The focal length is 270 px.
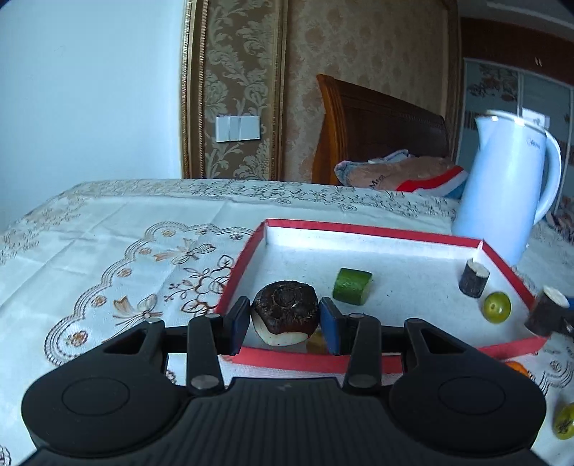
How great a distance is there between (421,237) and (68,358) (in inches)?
16.33

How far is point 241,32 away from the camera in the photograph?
2.406ft

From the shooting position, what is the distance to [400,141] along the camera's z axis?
1518 millimetres

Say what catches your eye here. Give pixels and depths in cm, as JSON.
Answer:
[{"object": "brown root", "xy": [284, 310], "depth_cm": 13.4}, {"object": "red tray", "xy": [373, 231], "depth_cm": 32.8}]

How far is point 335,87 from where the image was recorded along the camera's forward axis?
3.575ft

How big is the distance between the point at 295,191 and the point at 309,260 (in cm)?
26.1

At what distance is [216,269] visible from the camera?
0.293 metres

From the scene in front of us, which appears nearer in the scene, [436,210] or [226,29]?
[436,210]

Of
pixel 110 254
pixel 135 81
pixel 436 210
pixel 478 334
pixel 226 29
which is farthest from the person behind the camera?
pixel 226 29

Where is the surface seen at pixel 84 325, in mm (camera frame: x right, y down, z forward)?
(-188, 82, 192)

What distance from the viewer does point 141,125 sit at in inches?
28.34

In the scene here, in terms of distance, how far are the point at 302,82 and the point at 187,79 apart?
54.9 centimetres

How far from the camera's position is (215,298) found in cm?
24.9

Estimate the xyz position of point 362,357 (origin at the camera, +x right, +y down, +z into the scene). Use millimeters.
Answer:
(23, 35, 72)

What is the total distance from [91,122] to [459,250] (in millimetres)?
1001

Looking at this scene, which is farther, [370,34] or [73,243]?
[370,34]

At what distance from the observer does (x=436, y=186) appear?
119.5 centimetres

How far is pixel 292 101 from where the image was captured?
1058mm
